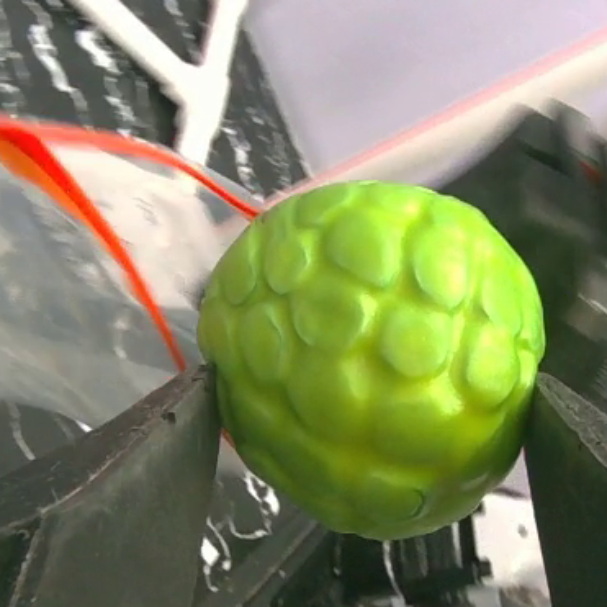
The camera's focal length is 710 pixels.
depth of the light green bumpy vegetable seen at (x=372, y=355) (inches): 4.9
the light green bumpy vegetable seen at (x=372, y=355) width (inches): 2.6
